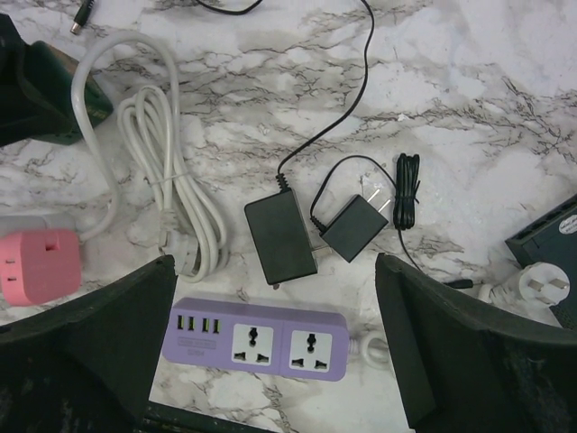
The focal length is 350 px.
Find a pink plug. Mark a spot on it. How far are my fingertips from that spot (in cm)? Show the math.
Where the fingertips would meet: pixel (277, 265), depth ≈ 14.9 cm
Pink plug: pixel (41, 268), depth ≈ 26.5 cm
Ahead = object depth - fingertip depth = 26.5 - 14.9 = 11.6 cm
Right of the fingertips ≈ -18.4 cm
Down from the fingertips ≈ 1.8 cm
Total distance = √(ahead² + right² + down²) = √(11.6² + (-18.4)² + 1.8²) = 21.8 cm
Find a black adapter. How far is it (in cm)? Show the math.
Pixel: (279, 234)
Edges: (267, 197), (293, 278)
Size in the image = √((293 - 267)² + (278 - 197)²) = 85 px
Actual size ≈ 7.1 cm
Distance from the camera = focal length · actual size / size in the image = 350 · 7.1 / 85 = 29.2 cm
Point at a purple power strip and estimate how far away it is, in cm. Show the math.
Pixel: (283, 342)
Edges: (253, 371), (260, 306)
Size in the image = √((260 - 253)² + (371 - 306)²) = 65 px
Actual size ≈ 5.5 cm
Distance from the camera = focal length · actual size / size in the image = 350 · 5.5 / 65 = 29.6 cm
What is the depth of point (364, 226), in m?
0.294
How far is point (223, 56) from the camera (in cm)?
31.7
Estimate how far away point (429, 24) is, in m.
0.307
